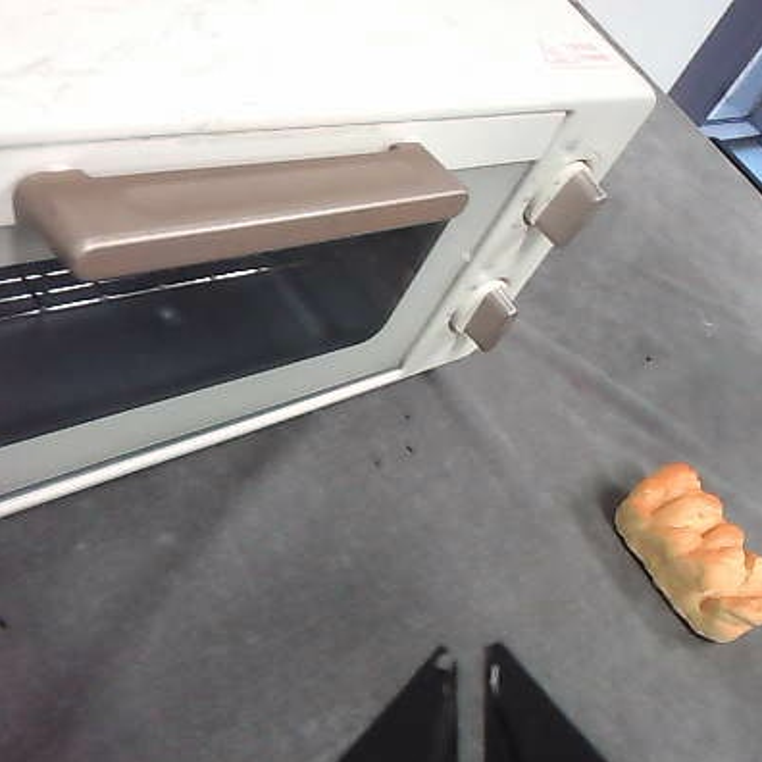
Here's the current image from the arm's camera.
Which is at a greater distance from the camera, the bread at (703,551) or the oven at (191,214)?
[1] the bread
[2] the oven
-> 1
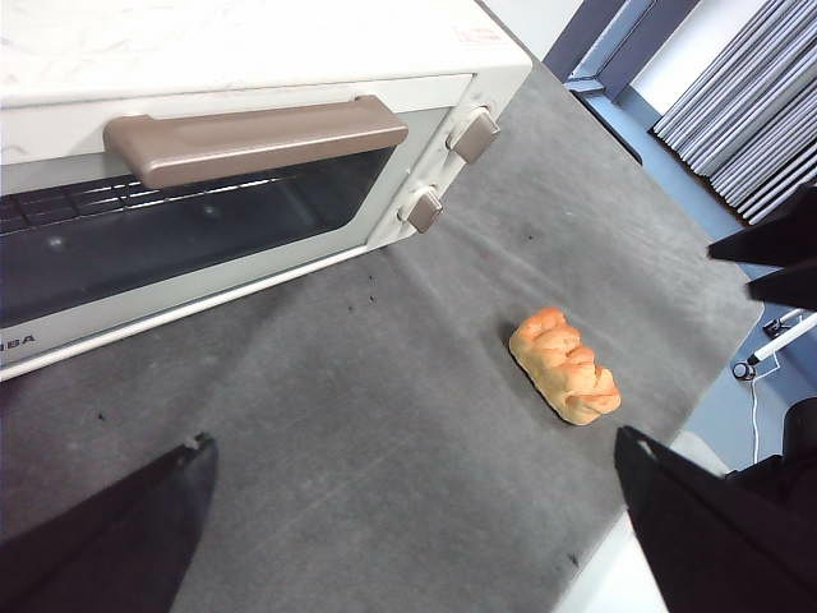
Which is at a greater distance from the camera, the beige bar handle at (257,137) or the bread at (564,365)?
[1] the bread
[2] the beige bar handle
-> 1
